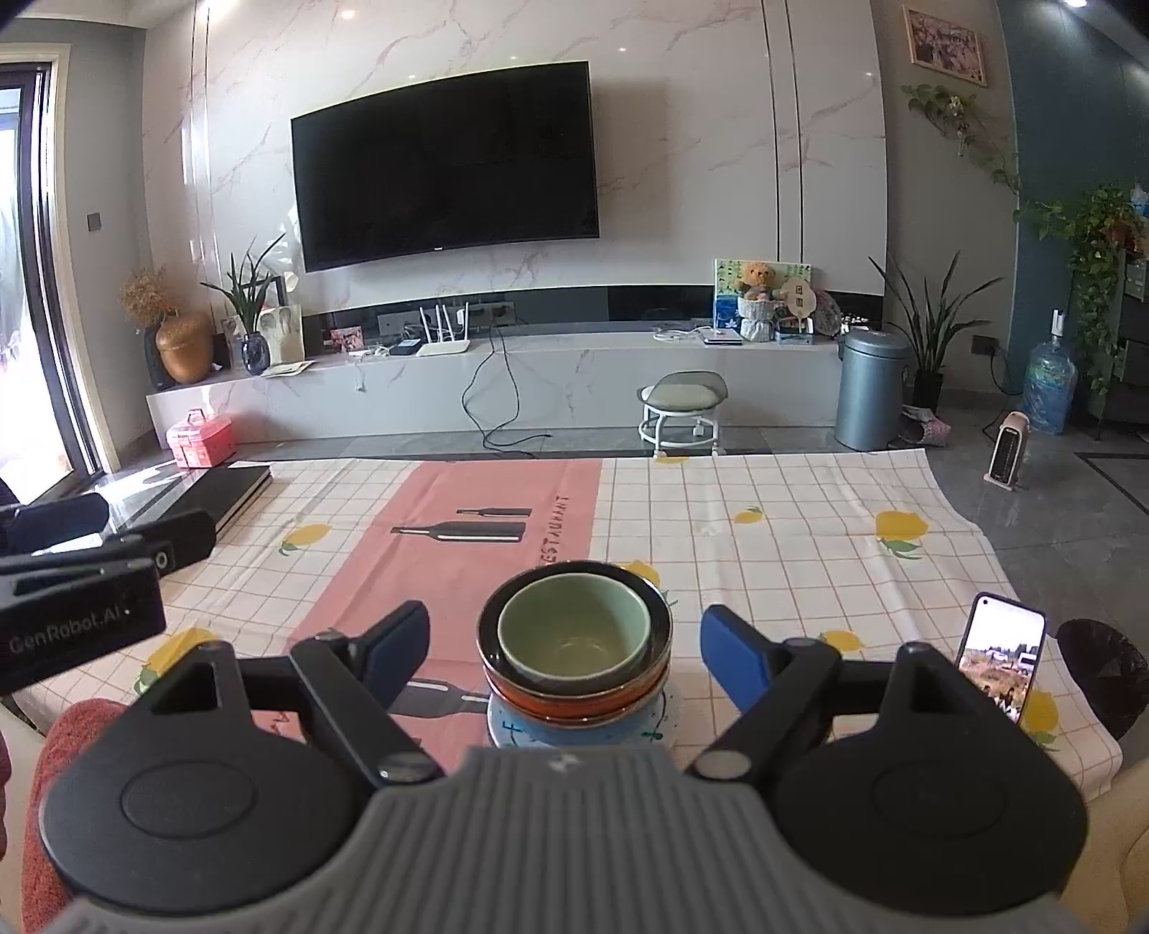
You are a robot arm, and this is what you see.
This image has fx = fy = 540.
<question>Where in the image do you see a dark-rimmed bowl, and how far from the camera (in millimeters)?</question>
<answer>(658, 632), 338 millimeters</answer>
